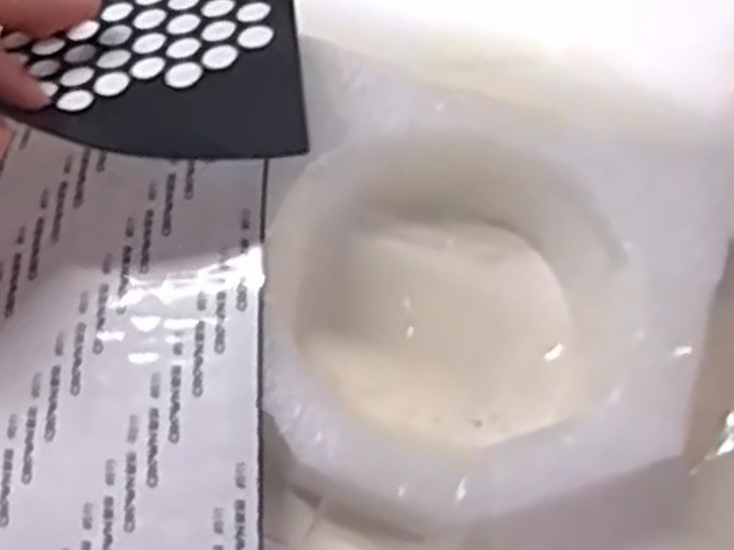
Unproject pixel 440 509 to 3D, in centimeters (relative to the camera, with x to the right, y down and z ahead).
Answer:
(1.9, 6.4, 26.1)

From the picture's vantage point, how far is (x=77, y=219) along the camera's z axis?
289 millimetres

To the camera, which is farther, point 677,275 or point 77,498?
point 677,275

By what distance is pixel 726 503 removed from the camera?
0.315 meters

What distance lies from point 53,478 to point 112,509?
0.020 metres

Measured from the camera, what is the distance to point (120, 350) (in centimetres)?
26.9

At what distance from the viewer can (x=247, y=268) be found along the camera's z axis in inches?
10.79

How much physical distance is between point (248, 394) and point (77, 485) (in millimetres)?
55

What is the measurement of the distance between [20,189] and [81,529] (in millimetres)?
113

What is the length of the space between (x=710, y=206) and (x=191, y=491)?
0.183 m

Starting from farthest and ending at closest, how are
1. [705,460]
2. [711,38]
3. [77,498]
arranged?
[711,38] > [705,460] > [77,498]

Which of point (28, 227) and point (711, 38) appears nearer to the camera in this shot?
point (28, 227)

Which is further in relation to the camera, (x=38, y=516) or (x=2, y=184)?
(x=2, y=184)

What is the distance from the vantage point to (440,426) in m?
0.307

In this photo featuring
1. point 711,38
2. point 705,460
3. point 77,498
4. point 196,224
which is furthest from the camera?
point 711,38

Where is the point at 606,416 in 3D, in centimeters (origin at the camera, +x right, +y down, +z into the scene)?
(6.6, 4.0, 28.1)

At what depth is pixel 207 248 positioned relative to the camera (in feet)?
0.913

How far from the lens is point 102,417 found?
0.864 feet

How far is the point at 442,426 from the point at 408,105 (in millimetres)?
103

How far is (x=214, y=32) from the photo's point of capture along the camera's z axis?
28.3cm

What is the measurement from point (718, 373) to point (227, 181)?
17.2 centimetres

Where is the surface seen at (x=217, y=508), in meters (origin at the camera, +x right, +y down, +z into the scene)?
(-0.042, 0.065, 0.259)

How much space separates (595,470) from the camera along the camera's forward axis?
27.3 centimetres
